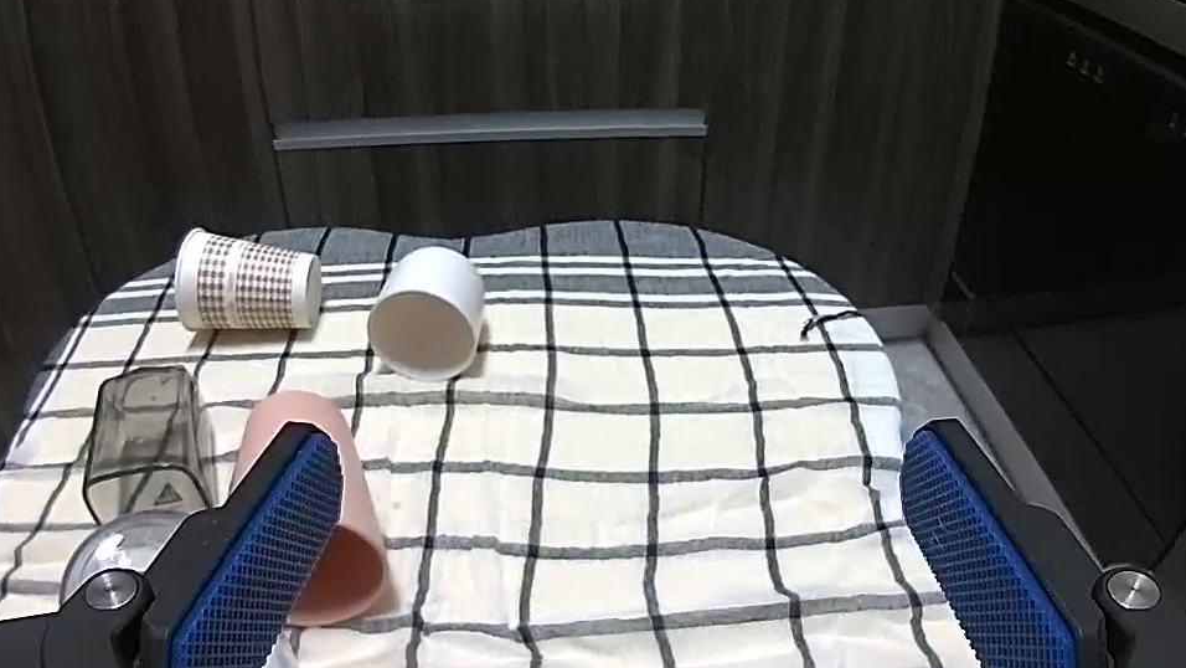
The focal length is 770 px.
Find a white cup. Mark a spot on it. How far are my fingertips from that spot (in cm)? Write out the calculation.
Where the fingertips would meet: at (627, 432), depth ≈ 12.9 cm
White cup: at (428, 313), depth ≈ 44.0 cm
Forward = object depth - fingertip depth = 44.0 - 12.9 = 31.1 cm
Right of the fingertips ≈ -11.5 cm
Down from the fingertips ≈ 1.8 cm
Distance = √(forward² + right² + down²) = √(31.1² + (-11.5)² + 1.8²) = 33.2 cm
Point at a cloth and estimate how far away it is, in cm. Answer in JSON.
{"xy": [673, 611], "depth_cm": 31.9}
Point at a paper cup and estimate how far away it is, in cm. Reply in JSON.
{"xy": [242, 282], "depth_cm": 46.5}
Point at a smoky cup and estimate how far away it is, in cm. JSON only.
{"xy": [143, 443], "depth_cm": 31.9}
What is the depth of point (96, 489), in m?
0.307
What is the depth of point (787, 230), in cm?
110.9
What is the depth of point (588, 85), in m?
0.980
